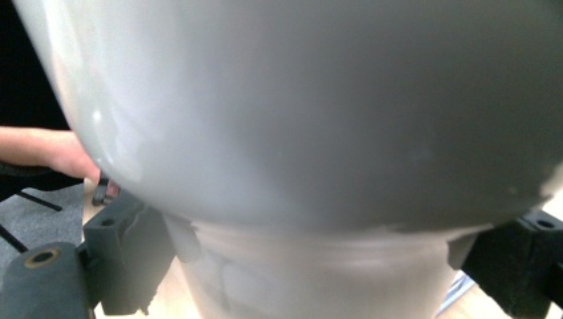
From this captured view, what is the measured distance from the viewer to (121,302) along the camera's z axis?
0.070 m

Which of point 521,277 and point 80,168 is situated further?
point 80,168

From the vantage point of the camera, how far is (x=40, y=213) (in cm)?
140.8

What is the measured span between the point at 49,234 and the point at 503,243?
65.49 inches

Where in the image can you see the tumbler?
[312,125]

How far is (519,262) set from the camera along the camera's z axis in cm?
6.5

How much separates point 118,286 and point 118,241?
0.013m

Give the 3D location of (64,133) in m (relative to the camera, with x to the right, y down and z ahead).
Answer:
(-0.256, -0.030, 0.338)

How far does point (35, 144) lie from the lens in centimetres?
32.2

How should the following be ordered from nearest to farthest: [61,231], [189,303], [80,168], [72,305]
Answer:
[72,305] < [189,303] < [80,168] < [61,231]

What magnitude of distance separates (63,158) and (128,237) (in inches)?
13.10

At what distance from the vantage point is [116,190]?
28.9 cm

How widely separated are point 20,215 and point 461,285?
6.084 ft

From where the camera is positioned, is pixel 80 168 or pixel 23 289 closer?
pixel 23 289

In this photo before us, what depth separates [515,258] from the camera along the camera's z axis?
2.59 inches

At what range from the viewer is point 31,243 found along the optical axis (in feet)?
4.104

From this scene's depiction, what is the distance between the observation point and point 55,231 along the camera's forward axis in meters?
1.297

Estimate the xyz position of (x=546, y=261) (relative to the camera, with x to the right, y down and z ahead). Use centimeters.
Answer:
(5.8, 2.2, 6.3)
